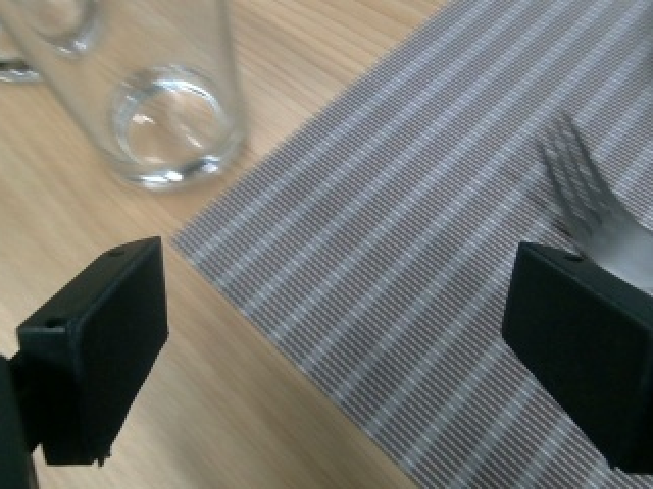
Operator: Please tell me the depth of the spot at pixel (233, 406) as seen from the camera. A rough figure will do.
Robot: roughly 13 cm
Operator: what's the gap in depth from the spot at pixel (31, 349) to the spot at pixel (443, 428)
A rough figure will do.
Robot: roughly 7 cm
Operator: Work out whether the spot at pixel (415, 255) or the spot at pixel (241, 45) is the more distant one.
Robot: the spot at pixel (241, 45)
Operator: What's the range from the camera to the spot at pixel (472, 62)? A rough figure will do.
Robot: roughly 19 cm
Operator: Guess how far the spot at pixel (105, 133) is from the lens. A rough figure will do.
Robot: roughly 15 cm
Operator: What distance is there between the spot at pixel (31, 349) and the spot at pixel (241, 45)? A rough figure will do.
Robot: roughly 17 cm
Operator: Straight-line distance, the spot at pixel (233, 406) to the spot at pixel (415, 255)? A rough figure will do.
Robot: roughly 8 cm
